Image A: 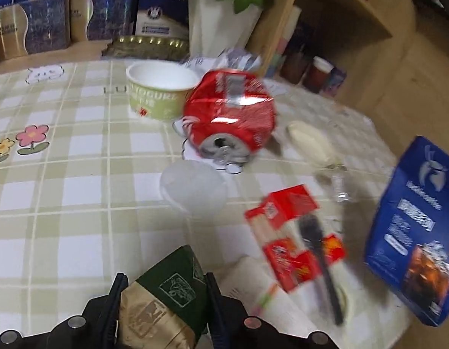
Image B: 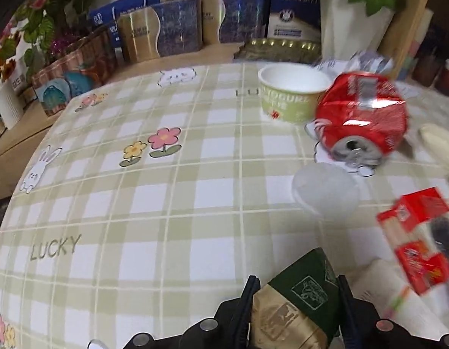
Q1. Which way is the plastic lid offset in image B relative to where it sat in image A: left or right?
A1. right

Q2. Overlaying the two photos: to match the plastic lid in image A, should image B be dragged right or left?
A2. left

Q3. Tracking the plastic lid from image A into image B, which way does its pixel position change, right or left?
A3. right

